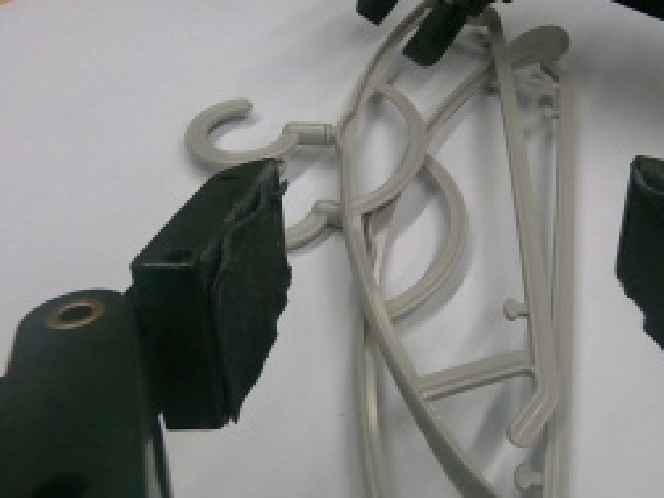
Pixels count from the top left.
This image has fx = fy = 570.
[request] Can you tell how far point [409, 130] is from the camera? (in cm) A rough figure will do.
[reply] about 33 cm
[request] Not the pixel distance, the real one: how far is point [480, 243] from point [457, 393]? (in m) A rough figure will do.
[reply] about 0.10 m
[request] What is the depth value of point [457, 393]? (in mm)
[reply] about 225 mm
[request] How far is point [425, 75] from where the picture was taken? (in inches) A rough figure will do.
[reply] about 16 in
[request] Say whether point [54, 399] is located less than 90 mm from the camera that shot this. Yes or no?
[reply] yes
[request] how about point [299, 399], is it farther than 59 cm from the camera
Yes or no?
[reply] no
